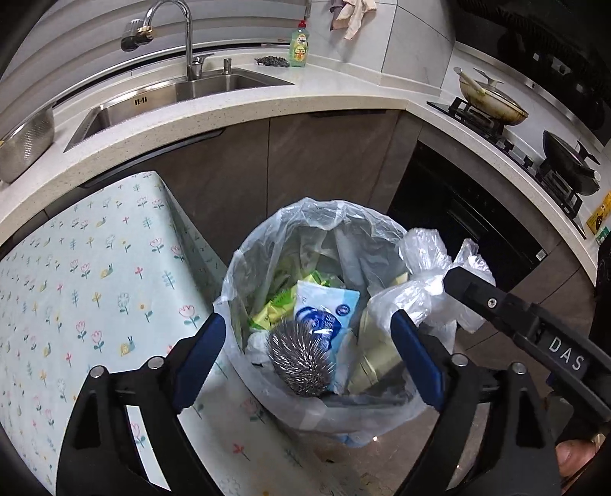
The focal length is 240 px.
Give the depth of the spot at (x=306, y=146) relative to the camera. In mm, please. No need to be exact. Spell it out. Answer: Five hundred sixty-one millimetres
Along the viewing direction, how far away is the spot at (x=196, y=361)? In mm, please. No need to be exact. Spell it out. Answer: Seventy-seven millimetres
Tell me the distance from the viewpoint to the spot at (x=130, y=361). In mm, please. No need to be exact. Spell it out. Answer: One hundred forty-five millimetres
I want to know how far the spot at (x=387, y=62) is from the camera. In mm, please. No need to be exact. Spell it out. Answer: Six hundred sixteen millimetres
